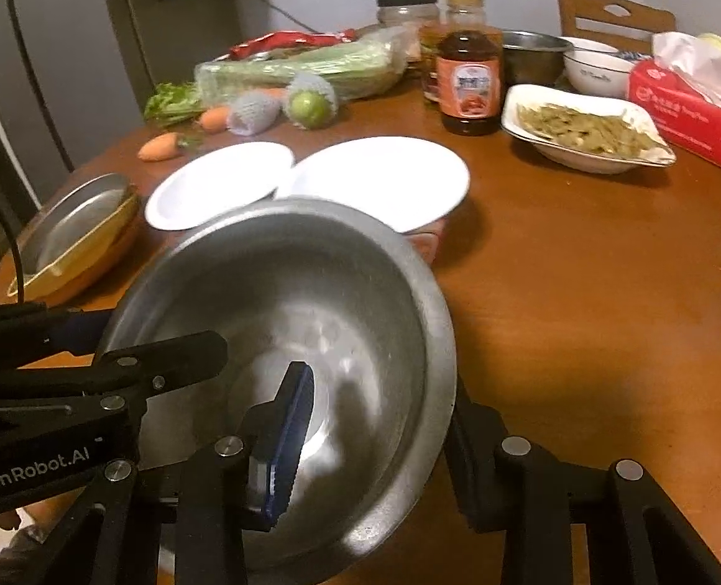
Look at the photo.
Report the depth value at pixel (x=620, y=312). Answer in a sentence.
Pixel (x=620, y=312) sits 184 mm from the camera.
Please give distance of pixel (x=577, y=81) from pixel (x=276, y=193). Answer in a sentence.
Going straight from pixel (x=577, y=81) to pixel (x=276, y=193) covers 419 mm.
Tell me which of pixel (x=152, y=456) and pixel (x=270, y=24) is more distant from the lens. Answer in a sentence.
Ranking pixel (x=152, y=456) and pixel (x=270, y=24) by depth, the farther comes out as pixel (x=270, y=24).
